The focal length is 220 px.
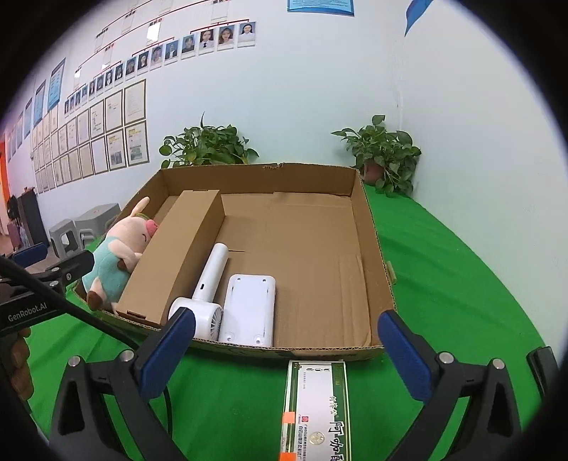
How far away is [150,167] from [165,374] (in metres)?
1.552

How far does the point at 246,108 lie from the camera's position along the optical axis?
995mm

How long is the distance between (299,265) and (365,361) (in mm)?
169

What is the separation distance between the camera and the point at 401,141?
31.55 inches

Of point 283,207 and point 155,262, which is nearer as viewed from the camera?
point 155,262

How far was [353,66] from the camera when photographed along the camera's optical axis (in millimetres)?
789

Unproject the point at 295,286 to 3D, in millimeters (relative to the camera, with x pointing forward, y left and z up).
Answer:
(304, -12, -54)

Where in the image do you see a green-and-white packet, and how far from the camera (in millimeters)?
[316, 408], 156 millimeters

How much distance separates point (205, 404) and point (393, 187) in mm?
971

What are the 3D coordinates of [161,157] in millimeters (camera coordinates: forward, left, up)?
(1168, 818, 588)

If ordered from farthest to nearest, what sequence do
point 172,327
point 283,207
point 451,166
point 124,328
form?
point 451,166, point 283,207, point 124,328, point 172,327

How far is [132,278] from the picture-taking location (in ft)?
0.776

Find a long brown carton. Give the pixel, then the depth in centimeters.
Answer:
[178, 255], 26.6 centimeters

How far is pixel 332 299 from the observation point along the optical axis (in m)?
0.290

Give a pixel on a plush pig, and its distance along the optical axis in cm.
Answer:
(117, 255), 23.6 cm

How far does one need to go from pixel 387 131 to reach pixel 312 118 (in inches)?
15.50

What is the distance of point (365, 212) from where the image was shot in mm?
334

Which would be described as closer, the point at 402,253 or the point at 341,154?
the point at 402,253

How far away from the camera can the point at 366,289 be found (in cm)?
29.8

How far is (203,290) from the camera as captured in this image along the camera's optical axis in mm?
266

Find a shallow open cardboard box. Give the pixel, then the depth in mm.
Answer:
[370, 228], 309 mm

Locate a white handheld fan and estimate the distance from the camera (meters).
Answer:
[206,291], 0.267 meters
